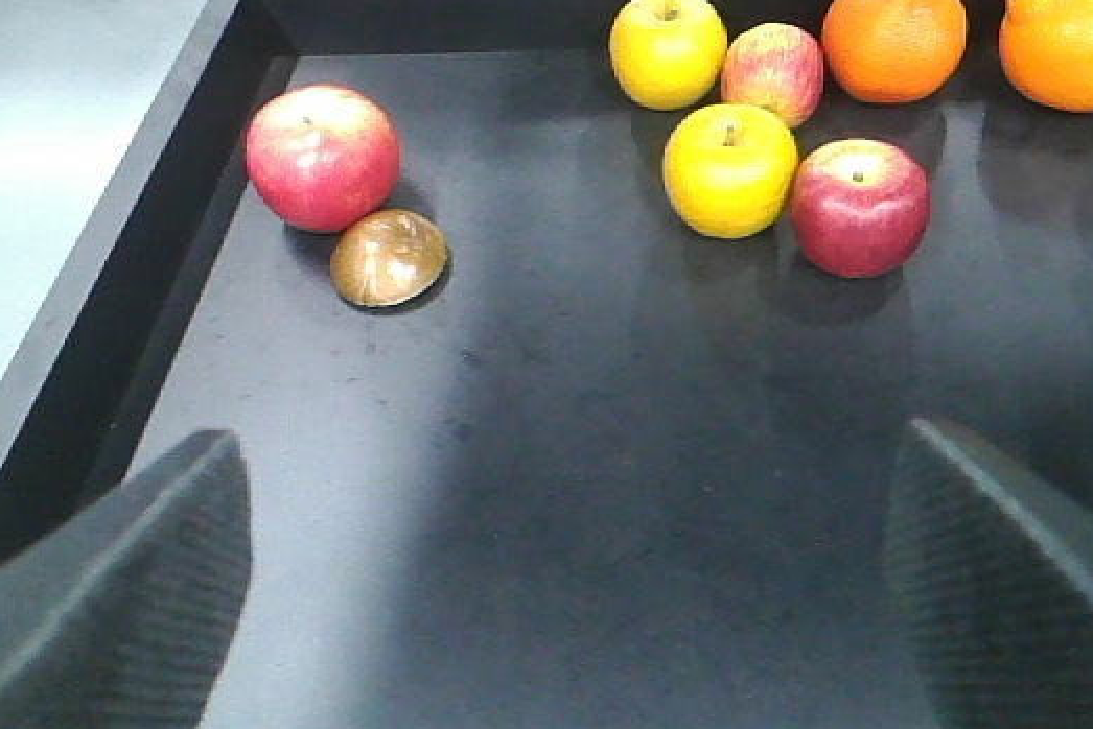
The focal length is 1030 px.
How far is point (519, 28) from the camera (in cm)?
78.2
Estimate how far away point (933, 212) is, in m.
0.644
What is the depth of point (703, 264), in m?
0.629
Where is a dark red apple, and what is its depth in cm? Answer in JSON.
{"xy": [320, 145], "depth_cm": 62.0}
